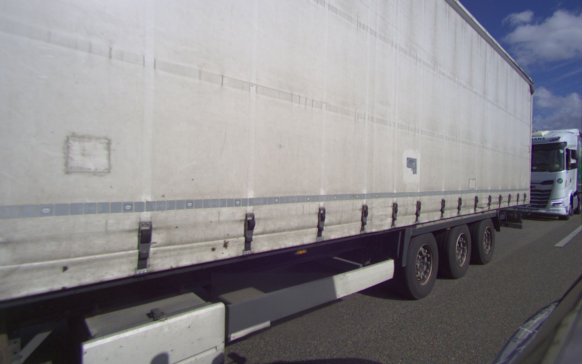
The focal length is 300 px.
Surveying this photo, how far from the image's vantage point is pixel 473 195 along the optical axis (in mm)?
4700

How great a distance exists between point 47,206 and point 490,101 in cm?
613

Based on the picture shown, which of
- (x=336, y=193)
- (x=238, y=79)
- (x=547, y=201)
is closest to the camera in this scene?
(x=238, y=79)

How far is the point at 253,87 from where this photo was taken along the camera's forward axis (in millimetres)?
1912

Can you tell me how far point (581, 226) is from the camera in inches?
405

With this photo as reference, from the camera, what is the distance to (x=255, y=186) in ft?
6.75

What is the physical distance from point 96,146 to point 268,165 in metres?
0.98

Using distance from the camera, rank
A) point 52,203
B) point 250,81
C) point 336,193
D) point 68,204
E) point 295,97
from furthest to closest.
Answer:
point 336,193 → point 295,97 → point 250,81 → point 68,204 → point 52,203

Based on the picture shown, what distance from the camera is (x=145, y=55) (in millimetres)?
1551

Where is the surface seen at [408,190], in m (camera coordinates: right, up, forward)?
(1.36, -0.13, 3.37)

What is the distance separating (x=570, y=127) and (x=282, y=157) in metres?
16.9

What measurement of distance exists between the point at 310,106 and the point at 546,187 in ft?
47.2

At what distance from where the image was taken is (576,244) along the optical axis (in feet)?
23.7

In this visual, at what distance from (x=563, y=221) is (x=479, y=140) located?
1046 cm

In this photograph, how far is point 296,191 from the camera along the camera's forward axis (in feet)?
7.34

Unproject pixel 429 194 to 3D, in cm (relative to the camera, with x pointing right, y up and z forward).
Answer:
(186, -20, 394)

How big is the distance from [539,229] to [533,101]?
180 inches

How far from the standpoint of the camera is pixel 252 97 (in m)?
1.92

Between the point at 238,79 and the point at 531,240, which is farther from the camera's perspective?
the point at 531,240

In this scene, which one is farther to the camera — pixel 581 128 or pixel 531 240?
pixel 581 128

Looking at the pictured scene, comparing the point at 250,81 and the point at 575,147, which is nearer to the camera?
the point at 250,81

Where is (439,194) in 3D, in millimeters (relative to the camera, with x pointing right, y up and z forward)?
(2168, -222, 4297)

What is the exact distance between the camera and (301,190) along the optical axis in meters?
2.35
